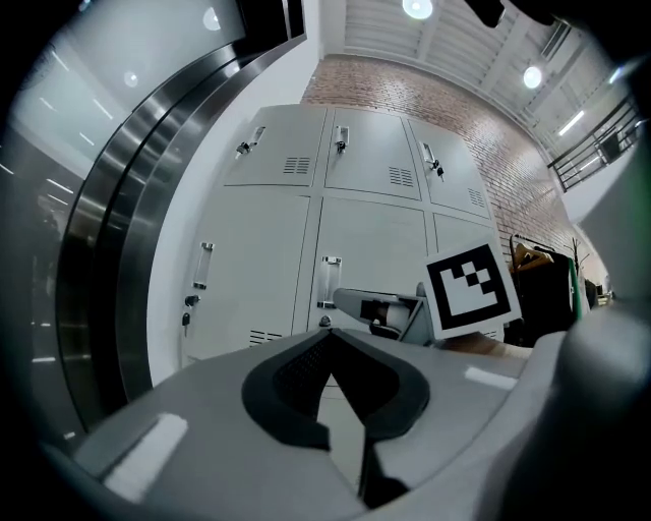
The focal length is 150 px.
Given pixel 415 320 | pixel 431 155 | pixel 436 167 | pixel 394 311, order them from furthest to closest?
pixel 431 155, pixel 436 167, pixel 394 311, pixel 415 320

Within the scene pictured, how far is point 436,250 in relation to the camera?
1.079 feet

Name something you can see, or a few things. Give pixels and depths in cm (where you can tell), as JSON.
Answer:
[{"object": "handle", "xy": [329, 283], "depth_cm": 31.2}, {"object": "brick wall", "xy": [478, 133]}]

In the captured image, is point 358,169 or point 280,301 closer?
point 280,301

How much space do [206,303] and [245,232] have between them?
187mm

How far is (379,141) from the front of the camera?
1.334 ft

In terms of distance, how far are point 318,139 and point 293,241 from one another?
342 millimetres

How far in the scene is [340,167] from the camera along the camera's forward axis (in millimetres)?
379

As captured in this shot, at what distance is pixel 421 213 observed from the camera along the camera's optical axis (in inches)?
13.80

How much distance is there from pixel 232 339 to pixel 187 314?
0.363ft

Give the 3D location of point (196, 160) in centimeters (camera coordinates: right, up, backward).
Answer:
(-34.3, 26.1, -29.1)

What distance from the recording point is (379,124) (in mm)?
429

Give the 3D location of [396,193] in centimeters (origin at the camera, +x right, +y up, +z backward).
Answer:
(18.1, 16.9, -36.2)

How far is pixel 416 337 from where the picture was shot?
0.101 meters

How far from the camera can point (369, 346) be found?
0.078 metres

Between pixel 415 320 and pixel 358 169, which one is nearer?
pixel 415 320

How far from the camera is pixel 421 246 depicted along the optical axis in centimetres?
33.1

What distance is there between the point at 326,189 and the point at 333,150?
0.152 meters
